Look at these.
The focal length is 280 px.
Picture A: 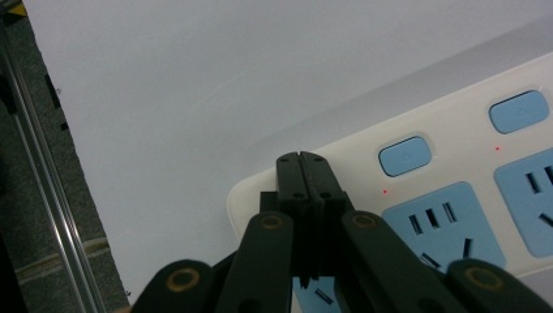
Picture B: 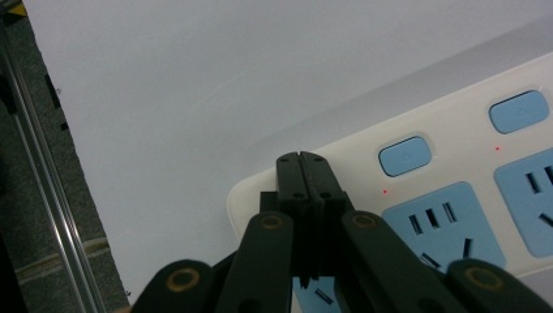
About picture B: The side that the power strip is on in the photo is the right.
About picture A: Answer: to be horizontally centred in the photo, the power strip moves left.
